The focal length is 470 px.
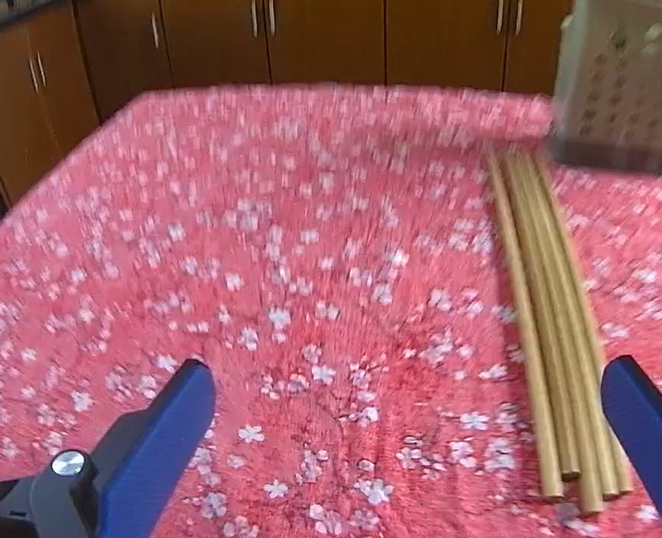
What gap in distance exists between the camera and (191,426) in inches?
4.10

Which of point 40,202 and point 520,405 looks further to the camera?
point 40,202

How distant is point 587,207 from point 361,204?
6.00 inches

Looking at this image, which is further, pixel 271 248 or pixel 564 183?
pixel 564 183

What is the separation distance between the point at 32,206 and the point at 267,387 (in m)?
0.29

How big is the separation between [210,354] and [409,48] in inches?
51.83

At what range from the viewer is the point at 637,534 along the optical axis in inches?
4.92

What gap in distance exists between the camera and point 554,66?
4.031 feet

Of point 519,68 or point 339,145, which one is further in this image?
point 519,68

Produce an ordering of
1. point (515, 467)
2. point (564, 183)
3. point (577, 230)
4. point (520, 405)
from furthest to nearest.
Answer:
point (564, 183)
point (577, 230)
point (520, 405)
point (515, 467)

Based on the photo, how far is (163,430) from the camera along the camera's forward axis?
0.09m

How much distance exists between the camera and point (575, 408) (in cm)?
17.0

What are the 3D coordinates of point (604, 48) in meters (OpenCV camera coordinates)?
(0.179, -0.148, 0.247)

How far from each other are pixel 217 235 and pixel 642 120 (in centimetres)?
31.2

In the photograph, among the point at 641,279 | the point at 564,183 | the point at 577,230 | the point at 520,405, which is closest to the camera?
the point at 520,405

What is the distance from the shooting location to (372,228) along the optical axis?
0.915 feet

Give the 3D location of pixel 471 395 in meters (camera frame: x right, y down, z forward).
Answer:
(0.058, 0.055, 0.187)

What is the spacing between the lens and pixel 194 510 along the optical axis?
0.522 feet

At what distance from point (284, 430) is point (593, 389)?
0.434ft

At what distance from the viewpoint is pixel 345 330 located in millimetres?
221

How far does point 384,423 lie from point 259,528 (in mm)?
66

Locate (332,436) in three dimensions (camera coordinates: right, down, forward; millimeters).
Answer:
(-1, 67, 179)

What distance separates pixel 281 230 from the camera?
0.28 m
